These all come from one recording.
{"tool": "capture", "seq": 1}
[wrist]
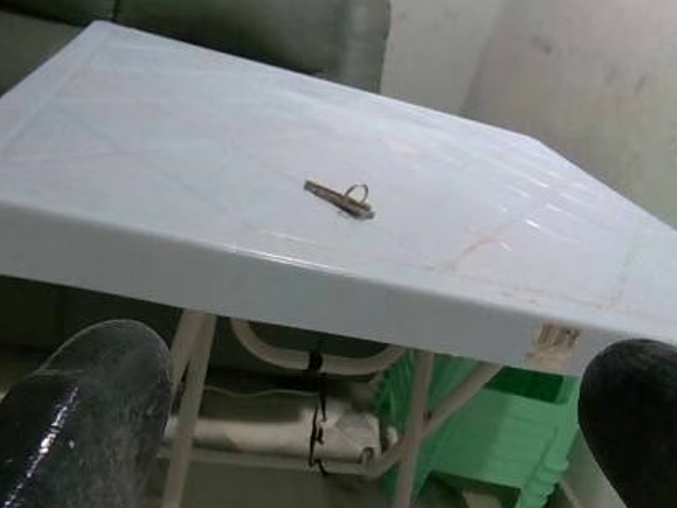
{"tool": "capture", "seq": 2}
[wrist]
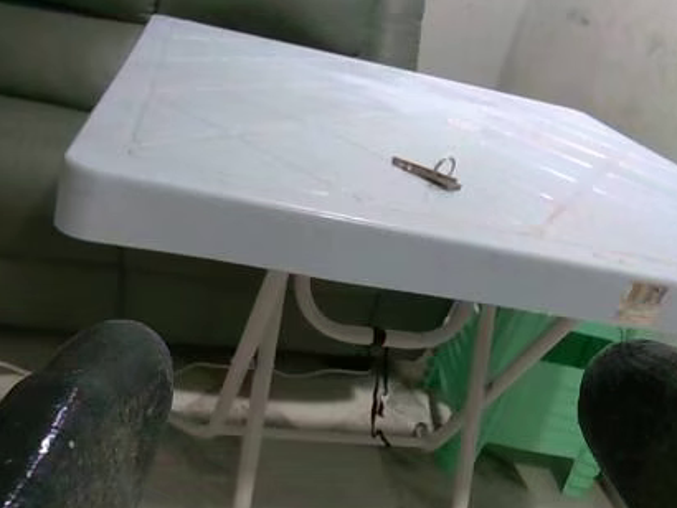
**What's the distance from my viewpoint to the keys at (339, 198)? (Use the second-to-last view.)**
The camera is separated from the keys at (339, 198) by 20.4 inches.

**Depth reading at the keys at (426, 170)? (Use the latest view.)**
The keys at (426, 170) are at a depth of 21.8 inches.

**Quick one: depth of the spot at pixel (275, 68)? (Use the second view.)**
By my estimate, the spot at pixel (275, 68) is 32.5 inches from the camera.

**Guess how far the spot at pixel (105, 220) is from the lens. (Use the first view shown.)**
Measured from the camera, the spot at pixel (105, 220) is 14.7 inches away.

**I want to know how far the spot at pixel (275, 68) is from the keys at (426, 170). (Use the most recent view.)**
The Euclidean distance from the spot at pixel (275, 68) to the keys at (426, 170) measures 13.6 inches.

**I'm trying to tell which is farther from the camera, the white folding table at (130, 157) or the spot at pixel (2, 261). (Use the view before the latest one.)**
From the camera's viewpoint, the farther of the white folding table at (130, 157) and the spot at pixel (2, 261) is the white folding table at (130, 157).

